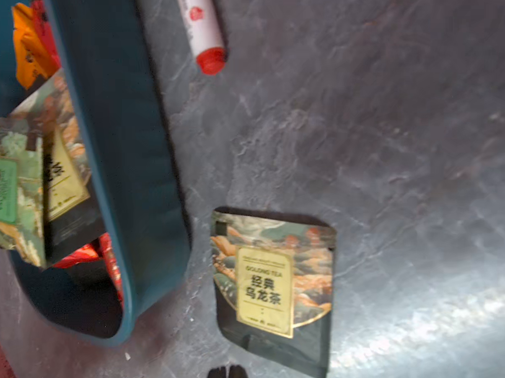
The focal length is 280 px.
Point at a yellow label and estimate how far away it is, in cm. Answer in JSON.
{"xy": [264, 268], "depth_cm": 17.1}
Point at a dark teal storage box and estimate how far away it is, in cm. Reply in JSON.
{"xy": [91, 7], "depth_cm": 13.9}
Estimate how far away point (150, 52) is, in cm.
18.2
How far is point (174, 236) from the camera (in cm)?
18.2
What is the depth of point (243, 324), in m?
0.19
